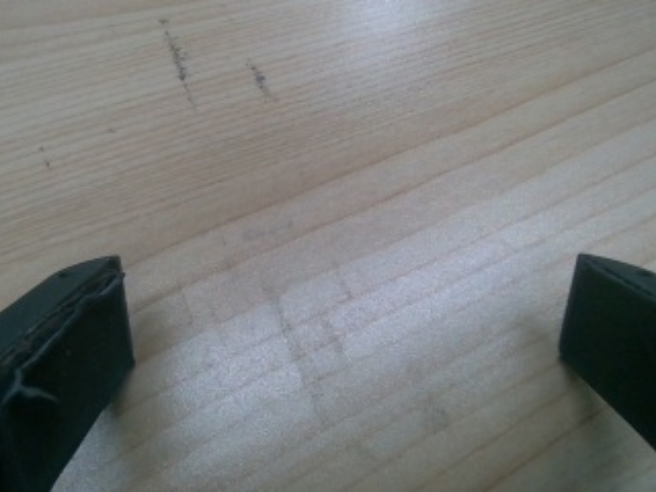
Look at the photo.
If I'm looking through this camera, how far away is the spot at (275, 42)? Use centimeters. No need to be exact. 14
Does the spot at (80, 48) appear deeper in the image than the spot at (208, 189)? yep
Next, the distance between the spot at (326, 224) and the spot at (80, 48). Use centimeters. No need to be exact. 10
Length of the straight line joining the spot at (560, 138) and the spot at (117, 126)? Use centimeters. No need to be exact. 12
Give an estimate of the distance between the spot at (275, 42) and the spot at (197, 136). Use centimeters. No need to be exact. 4
